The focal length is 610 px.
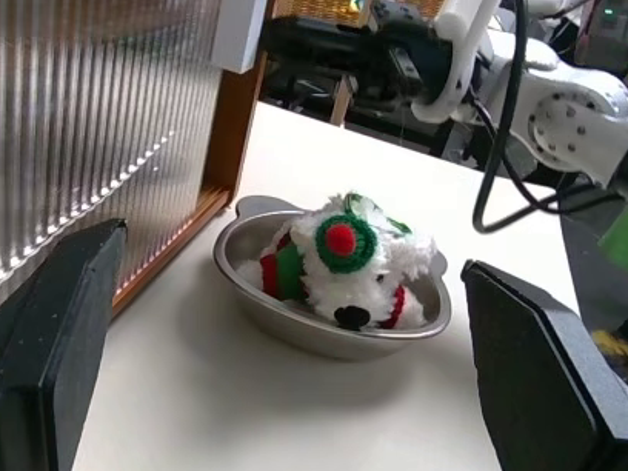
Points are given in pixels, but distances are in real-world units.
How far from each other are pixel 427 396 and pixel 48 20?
0.280 m

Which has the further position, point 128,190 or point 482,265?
point 128,190

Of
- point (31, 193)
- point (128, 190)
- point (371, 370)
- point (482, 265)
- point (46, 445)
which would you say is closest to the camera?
point (46, 445)

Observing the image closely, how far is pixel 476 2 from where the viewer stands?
0.331 m

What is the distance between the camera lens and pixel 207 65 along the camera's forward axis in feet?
1.067

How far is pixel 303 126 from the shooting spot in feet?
2.289

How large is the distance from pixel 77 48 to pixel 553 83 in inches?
10.78

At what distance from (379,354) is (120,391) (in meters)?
0.148

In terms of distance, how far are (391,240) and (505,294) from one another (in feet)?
0.801

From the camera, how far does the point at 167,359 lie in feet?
1.070

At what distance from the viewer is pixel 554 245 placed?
573 millimetres

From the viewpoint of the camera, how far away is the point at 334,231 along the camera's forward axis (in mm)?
331

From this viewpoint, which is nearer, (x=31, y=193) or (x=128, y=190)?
(x=31, y=193)

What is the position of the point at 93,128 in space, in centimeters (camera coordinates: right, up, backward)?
(-8.7, 4.2, -23.0)

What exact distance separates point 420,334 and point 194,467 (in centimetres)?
14.2

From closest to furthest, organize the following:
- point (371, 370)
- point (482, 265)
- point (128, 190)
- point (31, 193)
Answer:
point (482, 265) < point (31, 193) < point (128, 190) < point (371, 370)

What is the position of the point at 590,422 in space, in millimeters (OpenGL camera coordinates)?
(32, -22, -75)

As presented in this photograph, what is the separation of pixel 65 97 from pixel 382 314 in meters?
0.205

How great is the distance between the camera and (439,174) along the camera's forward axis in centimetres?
65.8

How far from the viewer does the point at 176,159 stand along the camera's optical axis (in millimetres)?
338

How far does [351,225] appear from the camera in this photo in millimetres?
333

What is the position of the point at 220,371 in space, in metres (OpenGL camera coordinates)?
(-0.051, -0.074, -0.330)
